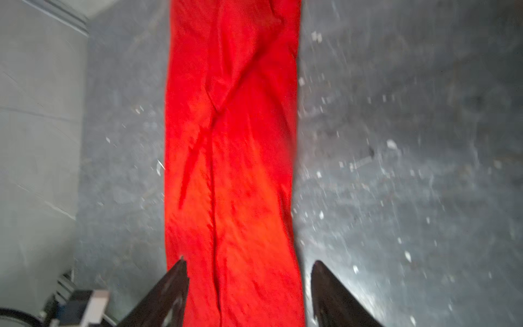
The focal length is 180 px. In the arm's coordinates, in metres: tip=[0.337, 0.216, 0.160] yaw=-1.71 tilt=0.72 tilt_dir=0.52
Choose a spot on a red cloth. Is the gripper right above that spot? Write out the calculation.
Red cloth: pixel (231, 94)
Going straight down, the gripper lands at: (306, 215)
Error right in the image ≈ -0.105 m
Error up in the image ≈ 0.163 m
Image right, in the arm's axes = (cos(yaw), sin(yaw)) = (cos(-1.71), sin(-1.71)) = (-0.139, -0.990)
Image up, in the arm's axes = (-sin(yaw), cos(yaw)) = (0.990, -0.139)
Move = error right * image right + error up * image up = -0.105 * (-0.139, -0.990) + 0.163 * (0.990, -0.139) = (0.176, 0.081) m
Goal = tip + move = (0.337, 0.216) + (0.176, 0.081) = (0.513, 0.297) m
Distance to move = sqrt(0.176^2 + 0.081^2) = 0.194 m
Lined up (within 0.02 m)? 0.194 >= 0.02, so no
